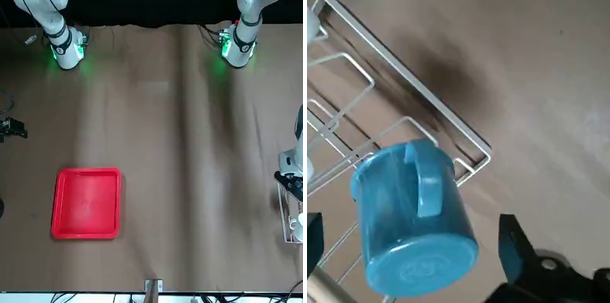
Gripper-to-rack @ x=404, y=71 alignment offset, please. [cm] Answer in a sentence.
Answer: Move 1.8 centimetres to the left and 8.1 centimetres up.
Suppose you drive the end effector forward by 10 centimetres. Would you still come up short of the rack @ x=404, y=71?
Answer: Yes.
